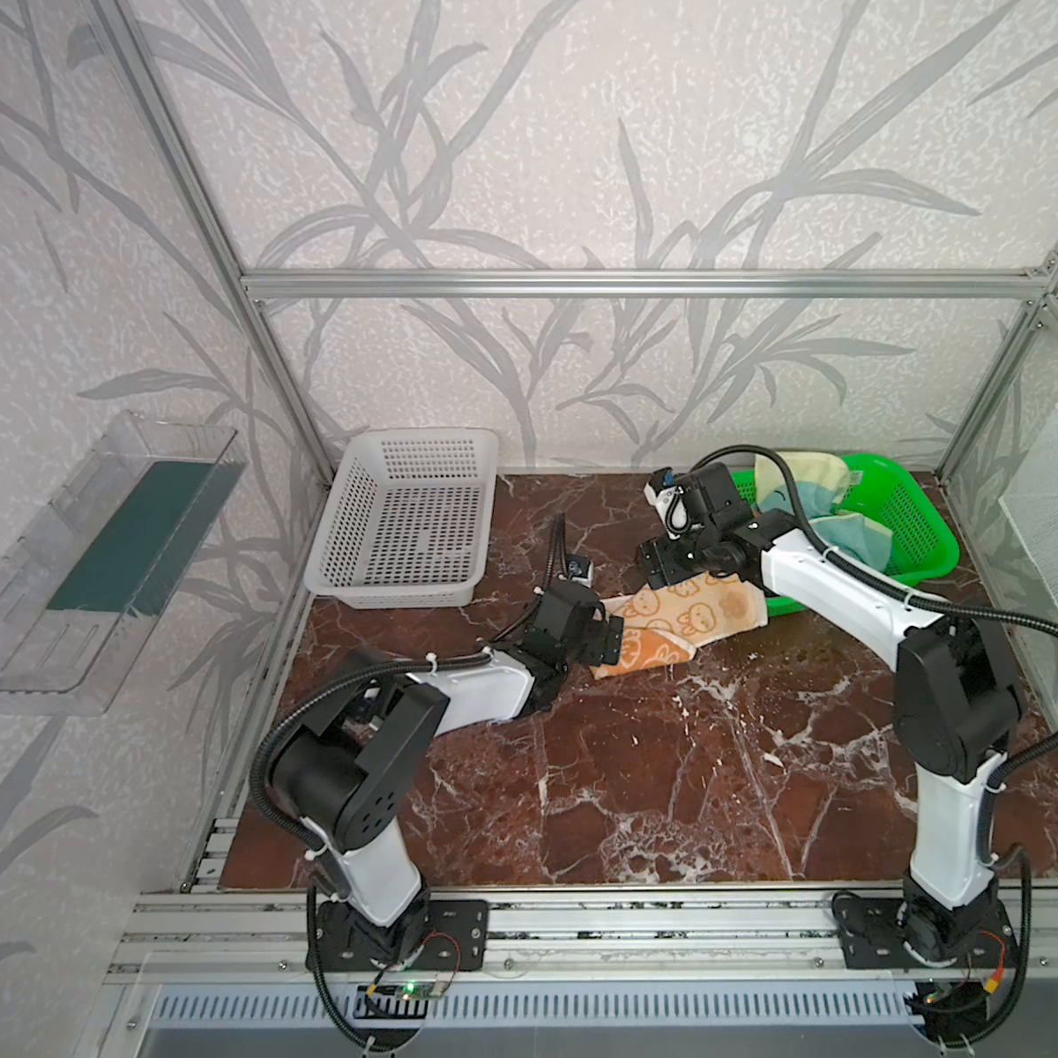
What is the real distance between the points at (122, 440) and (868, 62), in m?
0.994
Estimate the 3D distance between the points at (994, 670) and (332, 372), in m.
1.048
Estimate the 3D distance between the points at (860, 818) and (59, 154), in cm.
119.5
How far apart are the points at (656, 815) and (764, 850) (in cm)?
14.1
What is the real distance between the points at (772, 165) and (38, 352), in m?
0.876
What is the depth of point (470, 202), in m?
0.897
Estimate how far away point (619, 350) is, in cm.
108.3
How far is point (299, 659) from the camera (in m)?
0.994
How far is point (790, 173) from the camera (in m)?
0.871
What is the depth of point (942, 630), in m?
0.551
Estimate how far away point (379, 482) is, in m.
1.196
